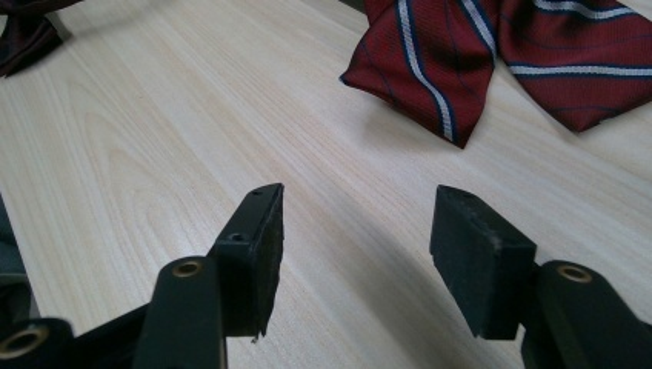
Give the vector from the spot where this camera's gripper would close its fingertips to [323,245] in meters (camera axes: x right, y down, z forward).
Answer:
(-0.010, 0.020, 0.031)

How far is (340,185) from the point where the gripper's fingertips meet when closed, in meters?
0.040

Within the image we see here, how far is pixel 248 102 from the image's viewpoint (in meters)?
0.185

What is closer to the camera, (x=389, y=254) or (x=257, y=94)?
(x=389, y=254)

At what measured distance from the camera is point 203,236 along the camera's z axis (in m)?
0.158

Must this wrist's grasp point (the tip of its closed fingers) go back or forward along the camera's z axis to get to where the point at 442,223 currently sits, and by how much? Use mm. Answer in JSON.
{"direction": "back", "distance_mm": 20}

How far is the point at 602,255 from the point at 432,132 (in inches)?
3.03

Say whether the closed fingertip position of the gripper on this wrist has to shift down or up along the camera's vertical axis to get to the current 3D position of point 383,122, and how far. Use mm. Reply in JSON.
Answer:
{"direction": "up", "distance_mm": 36}

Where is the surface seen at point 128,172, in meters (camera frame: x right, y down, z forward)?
(-0.110, -0.006, 0.185)

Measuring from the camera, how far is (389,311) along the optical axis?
12.7cm

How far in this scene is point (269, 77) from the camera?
0.188 meters

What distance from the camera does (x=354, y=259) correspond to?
0.138 m

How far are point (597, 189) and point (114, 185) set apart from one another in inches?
8.97

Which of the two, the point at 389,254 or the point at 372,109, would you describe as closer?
the point at 389,254

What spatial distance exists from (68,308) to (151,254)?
0.156ft

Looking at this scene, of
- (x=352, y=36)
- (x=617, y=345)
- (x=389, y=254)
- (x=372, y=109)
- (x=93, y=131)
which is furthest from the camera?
(x=93, y=131)

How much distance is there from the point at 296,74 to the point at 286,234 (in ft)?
0.295

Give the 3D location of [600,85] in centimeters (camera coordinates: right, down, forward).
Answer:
(11.0, -4.0, 13.3)

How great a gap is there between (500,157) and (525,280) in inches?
3.29

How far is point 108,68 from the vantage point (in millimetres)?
227

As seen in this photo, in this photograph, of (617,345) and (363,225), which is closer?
(617,345)

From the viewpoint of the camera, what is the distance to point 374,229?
141 millimetres

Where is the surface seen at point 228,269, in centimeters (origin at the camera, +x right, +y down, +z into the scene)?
(-2.0, 1.8, 6.9)

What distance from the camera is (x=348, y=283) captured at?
13.4 cm

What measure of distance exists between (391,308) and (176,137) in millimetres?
144

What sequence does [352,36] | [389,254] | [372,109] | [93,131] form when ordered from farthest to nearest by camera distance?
[93,131] > [352,36] > [372,109] > [389,254]

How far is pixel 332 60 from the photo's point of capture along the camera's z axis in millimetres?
181
